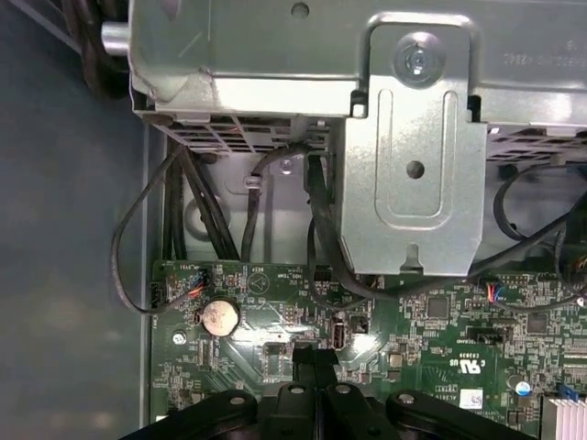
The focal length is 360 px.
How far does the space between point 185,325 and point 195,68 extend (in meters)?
0.150

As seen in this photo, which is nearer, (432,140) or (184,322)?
(432,140)

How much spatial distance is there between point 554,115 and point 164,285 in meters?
0.197

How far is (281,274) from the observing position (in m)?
0.207

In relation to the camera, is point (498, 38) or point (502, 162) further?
point (502, 162)

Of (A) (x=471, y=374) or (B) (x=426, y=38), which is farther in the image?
(A) (x=471, y=374)

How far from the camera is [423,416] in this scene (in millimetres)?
100

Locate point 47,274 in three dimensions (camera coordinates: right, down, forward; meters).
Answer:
(-0.083, 0.017, 0.121)

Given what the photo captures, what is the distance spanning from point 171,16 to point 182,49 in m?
0.010

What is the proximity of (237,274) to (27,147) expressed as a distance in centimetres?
12.1

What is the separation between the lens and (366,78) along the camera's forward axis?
0.123m

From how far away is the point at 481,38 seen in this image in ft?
0.400

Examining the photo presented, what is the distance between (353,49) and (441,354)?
0.568 ft

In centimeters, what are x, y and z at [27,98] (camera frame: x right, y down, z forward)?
(-8.1, -3.8, 10.8)

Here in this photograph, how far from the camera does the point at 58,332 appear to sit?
5.01 inches

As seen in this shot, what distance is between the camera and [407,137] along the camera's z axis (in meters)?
0.122

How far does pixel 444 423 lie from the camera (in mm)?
95

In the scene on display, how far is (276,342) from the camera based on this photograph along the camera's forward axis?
8.20 inches

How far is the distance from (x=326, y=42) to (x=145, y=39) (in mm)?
72

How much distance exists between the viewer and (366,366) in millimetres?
209

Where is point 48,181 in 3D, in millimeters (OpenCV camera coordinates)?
(-82, -14, 120)
